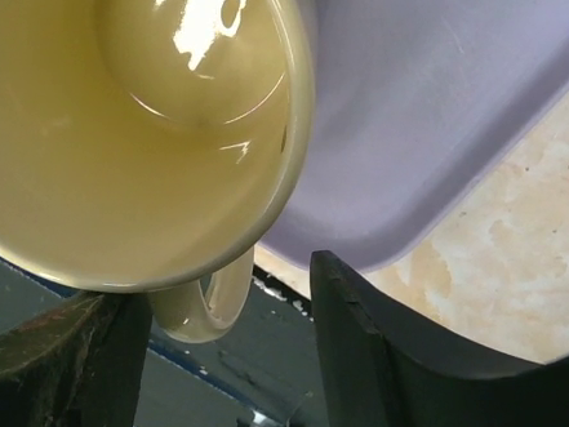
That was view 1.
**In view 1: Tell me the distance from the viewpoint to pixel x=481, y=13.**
6.2 in.

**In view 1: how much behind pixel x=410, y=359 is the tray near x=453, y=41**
The tray near x=453, y=41 is 3.6 in farther back.

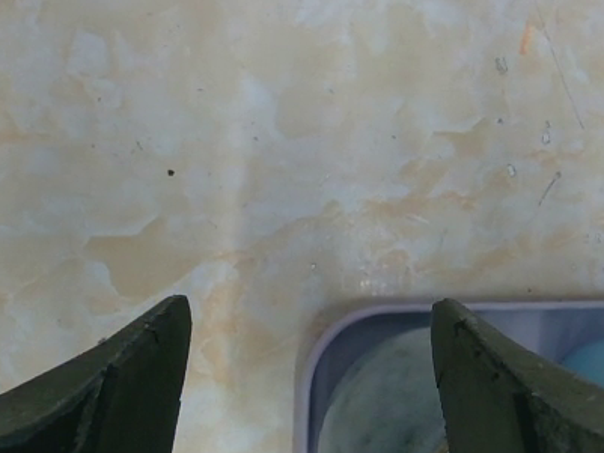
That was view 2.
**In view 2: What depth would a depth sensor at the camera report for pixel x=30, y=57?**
Looks like 8.5 in.

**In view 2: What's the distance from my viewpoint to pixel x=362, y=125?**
I'd say 9.8 in.

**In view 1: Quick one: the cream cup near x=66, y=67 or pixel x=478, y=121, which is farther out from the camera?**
Pixel x=478, y=121, I'd say.

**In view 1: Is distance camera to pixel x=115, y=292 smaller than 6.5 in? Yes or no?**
yes

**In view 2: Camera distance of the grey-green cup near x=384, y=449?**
Its depth is about 6.9 in.

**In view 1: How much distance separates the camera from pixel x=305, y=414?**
9.7 in from the camera.

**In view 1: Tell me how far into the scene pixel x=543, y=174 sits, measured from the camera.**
7.3 in from the camera.

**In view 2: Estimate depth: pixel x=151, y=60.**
About 8.9 in.

